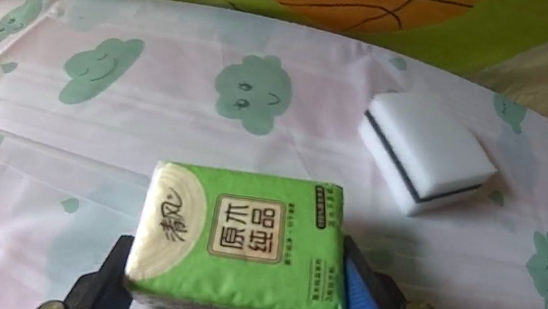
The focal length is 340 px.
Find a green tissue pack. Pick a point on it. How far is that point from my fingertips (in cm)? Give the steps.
Where the fingertips would meet: at (234, 243), depth: about 13.1 cm
Green tissue pack: at (233, 245), depth: about 9.8 cm
Forward = object depth - fingertip depth = 9.8 - 13.1 = -3.3 cm
Right of the fingertips: about 0.0 cm
Down from the fingertips: about -0.8 cm
Distance = sqrt(forward^2 + right^2 + down^2) = sqrt((-3.3)^2 + 0.0^2 + (-0.8)^2) = 3.4 cm
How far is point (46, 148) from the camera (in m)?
0.150
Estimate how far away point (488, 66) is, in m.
0.219
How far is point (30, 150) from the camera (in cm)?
14.8
